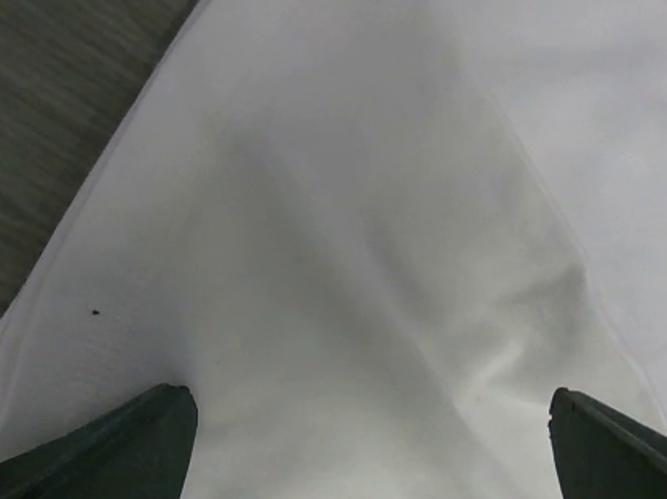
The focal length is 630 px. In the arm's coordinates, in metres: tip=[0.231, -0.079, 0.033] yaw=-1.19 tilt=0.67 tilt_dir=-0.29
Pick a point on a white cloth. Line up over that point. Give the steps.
White cloth: at (422, 187)
Where the gripper would land: (333, 369)
Error right in the picture ≈ 0.025 m
Error up in the picture ≈ 0.047 m
Picture right, in the arm's axes = (cos(yaw), sin(yaw)) = (cos(-1.19), sin(-1.19)) = (0.372, -0.928)
Picture up, in the arm's axes = (-sin(yaw), cos(yaw)) = (0.928, 0.372)
Move = error right × picture right + error up × picture up = 0.025 × (0.372, -0.928) + 0.047 × (0.928, 0.372) = (0.053, -0.006) m
Target = tip + move = (0.231, -0.079) + (0.053, -0.006) = (0.284, -0.085) m
Distance to move = √(0.053² + (-0.006)²) = 0.053 m
Lined up to begin with (within 0.02 m)? 0.053 ≥ 0.02, so no
